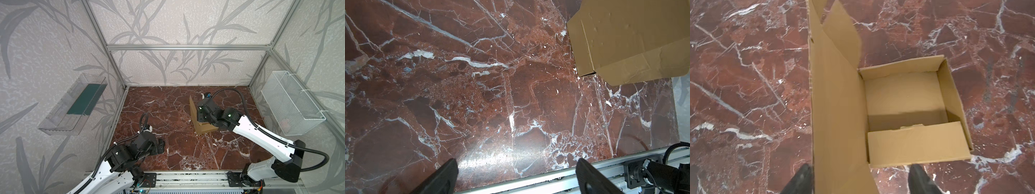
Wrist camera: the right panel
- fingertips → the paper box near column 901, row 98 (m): 0.265
